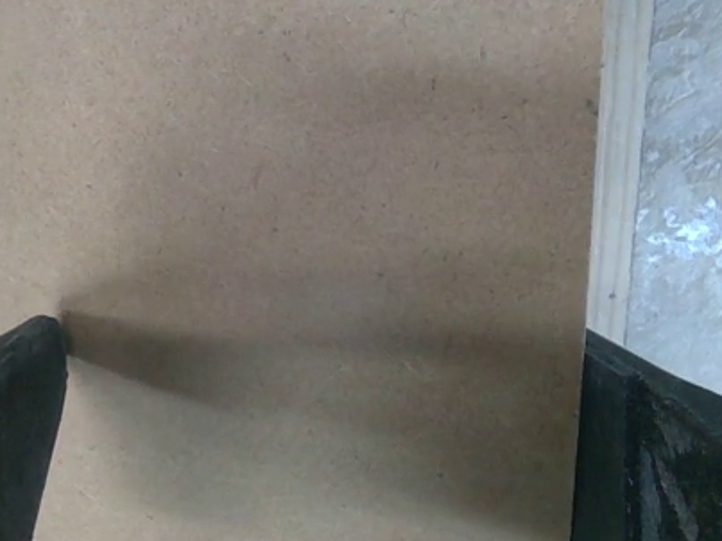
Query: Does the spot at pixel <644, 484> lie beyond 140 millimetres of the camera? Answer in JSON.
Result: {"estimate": false}
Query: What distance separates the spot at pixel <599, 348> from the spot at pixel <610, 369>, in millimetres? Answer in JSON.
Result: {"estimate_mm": 10}
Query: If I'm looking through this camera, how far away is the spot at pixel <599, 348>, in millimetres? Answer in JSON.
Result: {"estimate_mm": 126}
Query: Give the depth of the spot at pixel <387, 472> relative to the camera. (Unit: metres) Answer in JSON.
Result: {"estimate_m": 0.138}
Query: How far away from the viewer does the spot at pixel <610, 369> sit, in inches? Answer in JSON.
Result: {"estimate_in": 4.6}
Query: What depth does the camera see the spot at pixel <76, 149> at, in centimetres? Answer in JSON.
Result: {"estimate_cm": 13.7}
